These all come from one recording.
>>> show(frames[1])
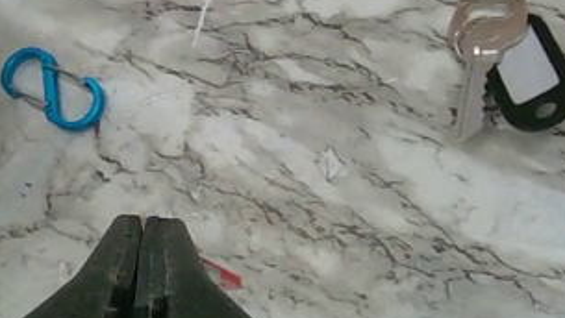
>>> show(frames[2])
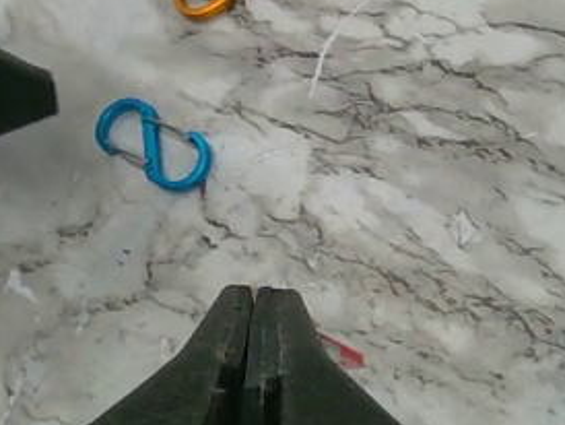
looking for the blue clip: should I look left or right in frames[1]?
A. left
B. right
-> A. left
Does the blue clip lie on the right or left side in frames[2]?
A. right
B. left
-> B. left
